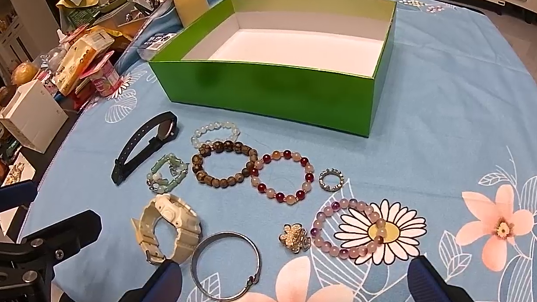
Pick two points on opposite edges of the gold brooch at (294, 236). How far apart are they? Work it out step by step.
True span ≈ 2.7 cm
Opposite edges: (284, 226), (307, 249)
Span in pixels = √((307 − 284)² + (249 − 226)²) = 33 px
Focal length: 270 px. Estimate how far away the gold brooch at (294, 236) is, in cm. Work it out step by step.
Distance from the camera = focal length × true span / span in pixels = 270 × 2.7 / 33 = 22.1 cm
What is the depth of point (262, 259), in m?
0.214
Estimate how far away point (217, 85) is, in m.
0.277
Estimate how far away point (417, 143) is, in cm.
25.3
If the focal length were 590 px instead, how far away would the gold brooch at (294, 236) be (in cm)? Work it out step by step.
Distance from the camera = focal length × true span / span in pixels = 590 × 2.7 / 33 = 48.3 cm
